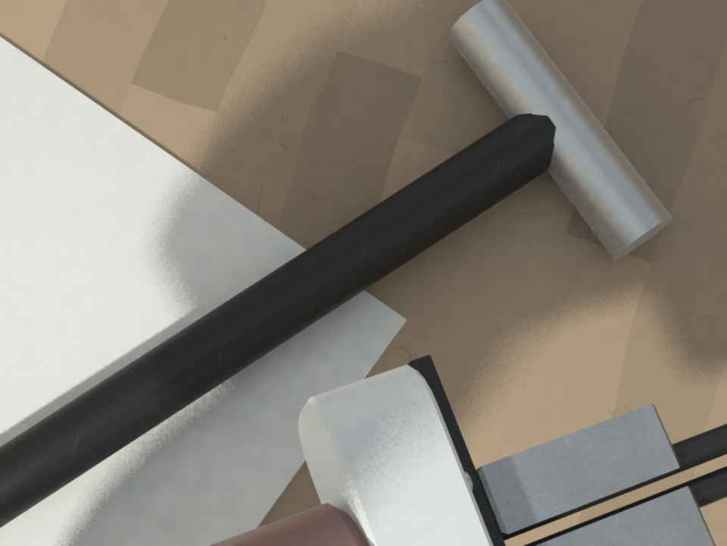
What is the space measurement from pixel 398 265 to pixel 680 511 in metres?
0.190

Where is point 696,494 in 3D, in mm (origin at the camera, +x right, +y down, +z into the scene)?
(83, 55, 319)

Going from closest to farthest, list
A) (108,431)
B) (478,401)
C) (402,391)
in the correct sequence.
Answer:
(402,391)
(108,431)
(478,401)

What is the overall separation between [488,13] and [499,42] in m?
0.013

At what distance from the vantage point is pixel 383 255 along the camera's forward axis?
47.5 centimetres

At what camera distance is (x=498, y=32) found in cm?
49.4

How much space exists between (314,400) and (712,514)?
230 millimetres

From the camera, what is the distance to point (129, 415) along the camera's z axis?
458mm

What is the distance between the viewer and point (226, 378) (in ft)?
1.547

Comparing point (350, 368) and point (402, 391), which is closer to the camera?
point (402, 391)

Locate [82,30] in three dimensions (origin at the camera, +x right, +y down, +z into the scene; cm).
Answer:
(-11.4, -9.9, 52.4)

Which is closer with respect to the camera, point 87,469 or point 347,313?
point 87,469

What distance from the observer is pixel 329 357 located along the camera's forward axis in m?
0.489

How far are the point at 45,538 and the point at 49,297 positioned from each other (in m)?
0.091

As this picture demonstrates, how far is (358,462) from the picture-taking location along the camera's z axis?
0.294 meters

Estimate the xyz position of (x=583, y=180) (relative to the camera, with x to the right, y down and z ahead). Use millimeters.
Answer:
(83, -35, 482)

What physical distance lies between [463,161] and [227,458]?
14.2cm

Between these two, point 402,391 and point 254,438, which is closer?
point 402,391

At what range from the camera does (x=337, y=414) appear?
29.9 centimetres

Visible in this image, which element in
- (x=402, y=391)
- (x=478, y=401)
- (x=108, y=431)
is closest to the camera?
(x=402, y=391)

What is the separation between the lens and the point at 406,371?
30.9 cm

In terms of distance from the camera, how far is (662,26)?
1.727 ft

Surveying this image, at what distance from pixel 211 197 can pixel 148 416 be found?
3.68 inches
